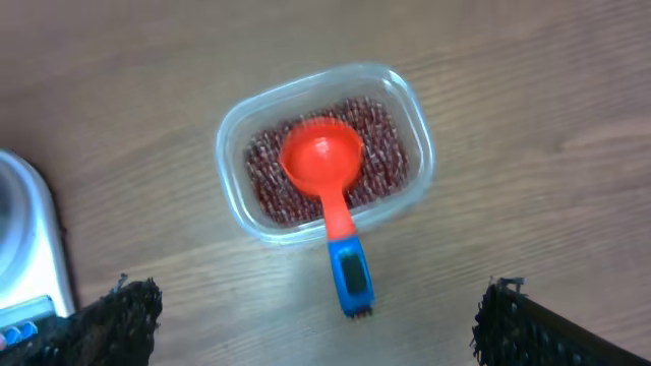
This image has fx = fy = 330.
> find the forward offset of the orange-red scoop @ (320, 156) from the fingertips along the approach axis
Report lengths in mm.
195
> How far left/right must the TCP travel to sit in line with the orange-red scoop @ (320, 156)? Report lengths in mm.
left by 3
